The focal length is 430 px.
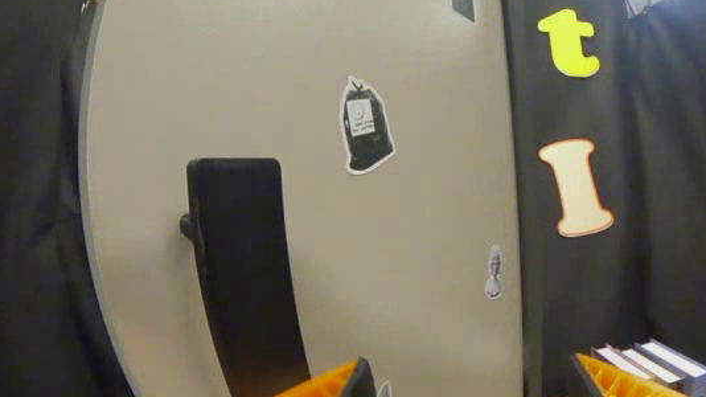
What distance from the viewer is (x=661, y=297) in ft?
3.574

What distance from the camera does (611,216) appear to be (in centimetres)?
122.6

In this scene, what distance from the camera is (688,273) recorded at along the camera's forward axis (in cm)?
101.8

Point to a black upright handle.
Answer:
(245, 283)

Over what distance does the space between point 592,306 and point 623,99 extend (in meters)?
0.832

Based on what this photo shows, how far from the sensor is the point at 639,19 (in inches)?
48.73

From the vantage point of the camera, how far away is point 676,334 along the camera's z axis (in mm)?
1014

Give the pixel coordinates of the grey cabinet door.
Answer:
(304,126)

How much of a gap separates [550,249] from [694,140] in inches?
24.45

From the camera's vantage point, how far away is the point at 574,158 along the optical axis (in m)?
1.266

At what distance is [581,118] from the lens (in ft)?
4.184

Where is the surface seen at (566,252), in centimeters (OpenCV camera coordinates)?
(66.2, 20.3, 123.9)

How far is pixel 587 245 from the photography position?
4.033 feet

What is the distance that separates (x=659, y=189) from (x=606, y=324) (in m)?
0.548

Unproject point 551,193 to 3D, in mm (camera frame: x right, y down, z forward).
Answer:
(623, -14, 1267)
